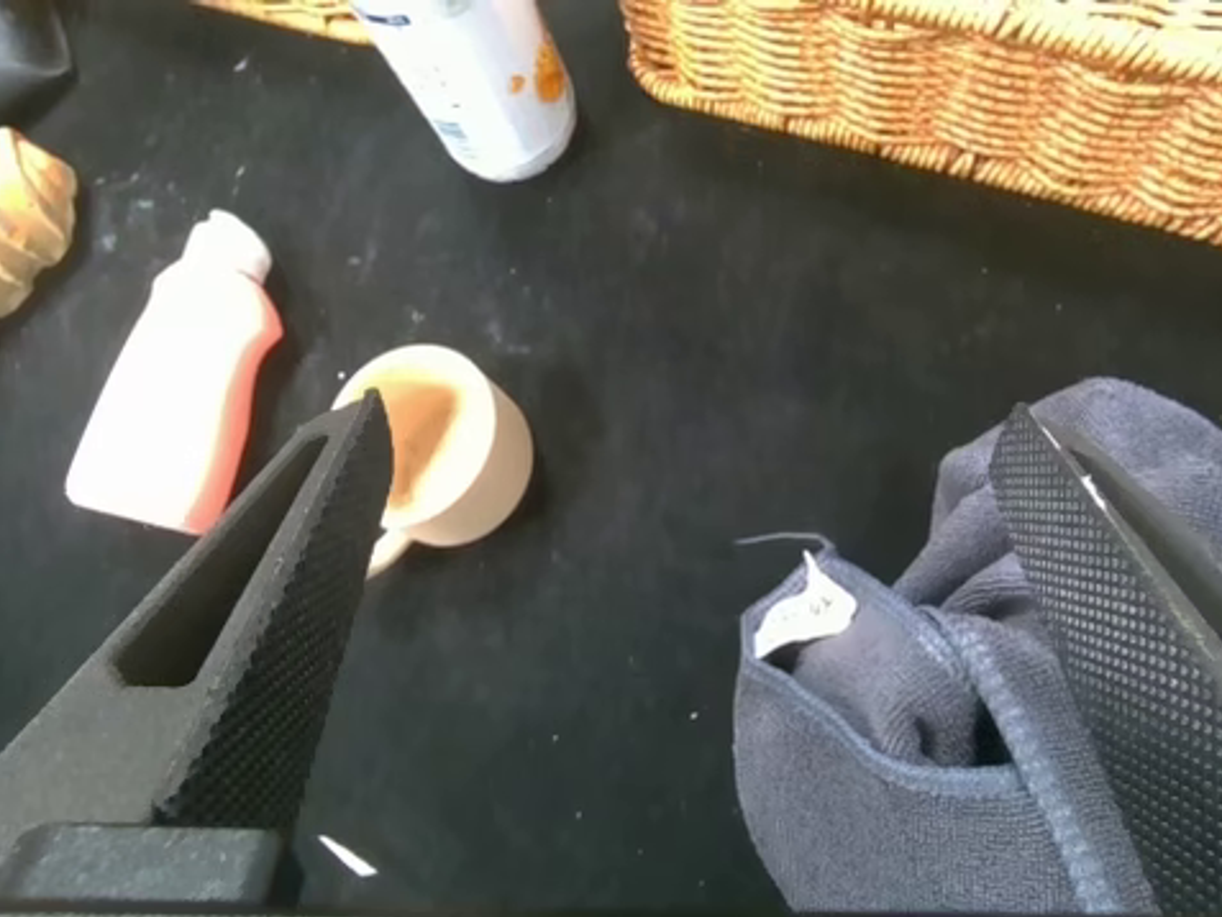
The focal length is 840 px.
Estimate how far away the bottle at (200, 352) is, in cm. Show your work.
Actual size: about 11.2 cm
Endpoints: (135, 519), (249, 228)
Size in the image = sqrt((249 - 135)^2 + (519 - 228)^2) = 313 px
Distance from the camera = focal length * actual size / size in the image = 840 * 11.2 / 313 = 30.1 cm
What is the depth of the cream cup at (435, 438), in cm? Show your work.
Actual size: about 6.1 cm
Endpoints: (416, 346), (458, 544)
Size in the image = sqrt((458 - 416)^2 + (544 - 346)^2) = 202 px
Distance from the camera = focal length * actual size / size in the image = 840 * 6.1 / 202 = 25.4 cm
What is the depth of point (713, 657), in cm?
23.9
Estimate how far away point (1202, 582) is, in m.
0.09
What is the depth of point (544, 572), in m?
0.26
